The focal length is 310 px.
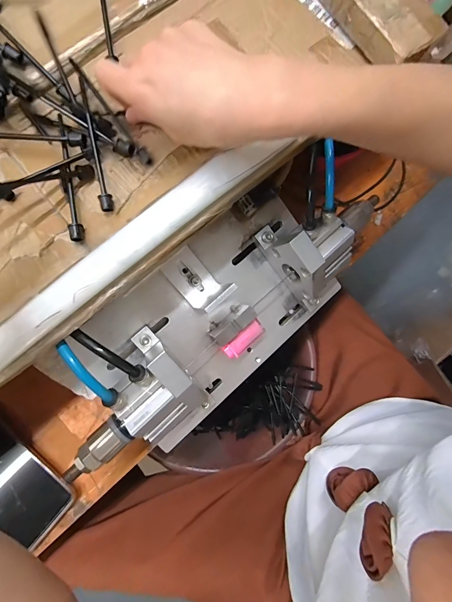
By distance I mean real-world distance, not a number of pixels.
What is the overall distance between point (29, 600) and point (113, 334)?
0.653ft

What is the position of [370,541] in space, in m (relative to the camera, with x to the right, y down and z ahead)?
(0.105, 0.174, 0.225)

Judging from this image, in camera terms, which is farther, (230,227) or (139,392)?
(230,227)

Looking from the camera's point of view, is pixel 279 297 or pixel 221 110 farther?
pixel 279 297

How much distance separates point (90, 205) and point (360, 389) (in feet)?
1.518

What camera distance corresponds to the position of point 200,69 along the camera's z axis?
18.7 centimetres

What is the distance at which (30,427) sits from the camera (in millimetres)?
345

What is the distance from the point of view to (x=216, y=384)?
0.340m

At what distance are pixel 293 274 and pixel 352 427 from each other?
0.255 metres

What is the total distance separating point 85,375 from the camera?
23.6 cm

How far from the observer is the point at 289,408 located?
522mm

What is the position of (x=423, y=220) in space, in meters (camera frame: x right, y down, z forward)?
(0.811, -0.329, 1.274)

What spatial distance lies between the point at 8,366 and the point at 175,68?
22.8cm

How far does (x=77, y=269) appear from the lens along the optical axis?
22.1 cm

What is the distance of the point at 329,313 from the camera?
1.753 ft

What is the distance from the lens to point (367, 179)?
418 mm

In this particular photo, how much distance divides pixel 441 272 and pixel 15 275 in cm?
142.9

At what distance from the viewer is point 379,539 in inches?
8.85

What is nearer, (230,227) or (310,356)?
(230,227)

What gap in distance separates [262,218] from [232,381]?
7.29 inches

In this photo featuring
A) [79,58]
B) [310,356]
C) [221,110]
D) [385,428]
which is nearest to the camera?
[221,110]

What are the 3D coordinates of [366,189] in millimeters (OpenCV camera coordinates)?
(189, -151, 418)

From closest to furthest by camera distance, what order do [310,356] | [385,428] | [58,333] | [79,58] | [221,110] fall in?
[221,110] < [58,333] < [79,58] < [385,428] < [310,356]
